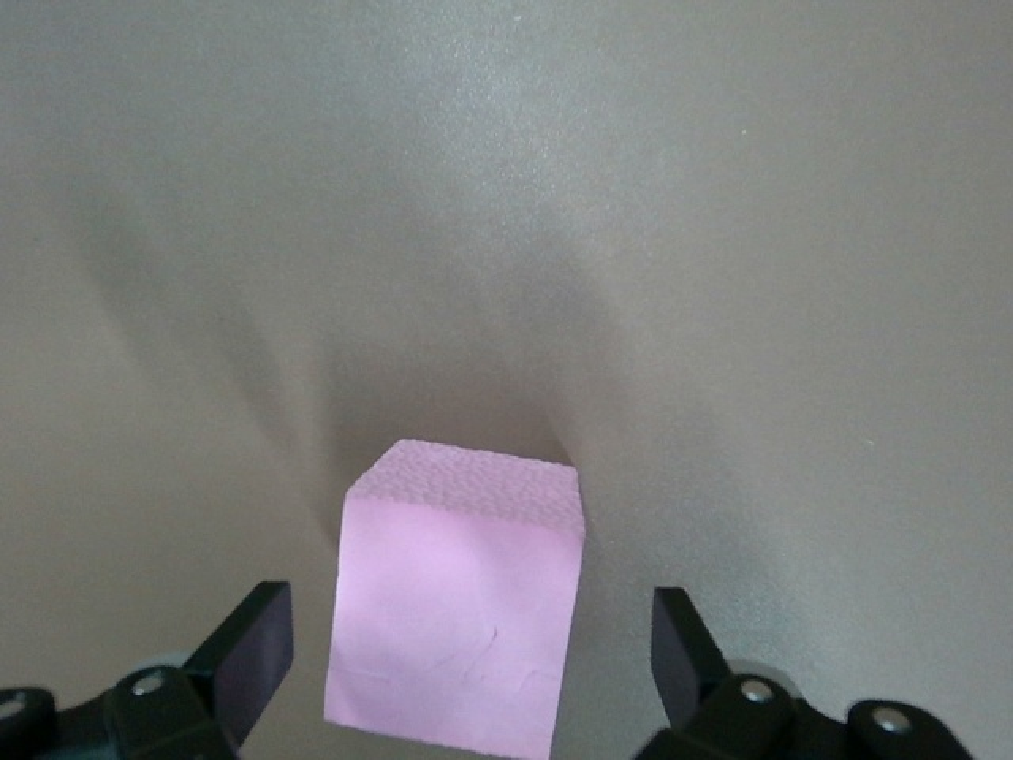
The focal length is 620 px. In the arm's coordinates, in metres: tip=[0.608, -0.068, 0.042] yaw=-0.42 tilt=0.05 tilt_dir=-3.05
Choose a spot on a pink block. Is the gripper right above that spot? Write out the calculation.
Pink block: at (462, 542)
Spot straight below the gripper: (472, 618)
Offset right in the picture: about -0.001 m
Offset up in the picture: about 0.026 m
Picture right, in the arm's axes = (cos(yaw), sin(yaw)) = (cos(-0.42), sin(-0.42)) = (0.913, -0.408)
Picture up, in the arm's axes = (-sin(yaw), cos(yaw)) = (0.408, 0.913)
Move = offset right * picture right + offset up * picture up = -0.001 * (0.913, -0.408) + 0.026 * (0.408, 0.913) = (0.010, 0.024) m
New position = tip + move = (0.608, -0.068) + (0.010, 0.024) = (0.618, -0.044) m
Length of the move = sqrt(0.010^2 + 0.024^2) = 0.026 m
Lined up (within 0.02 m)? 0.026 >= 0.02, so no
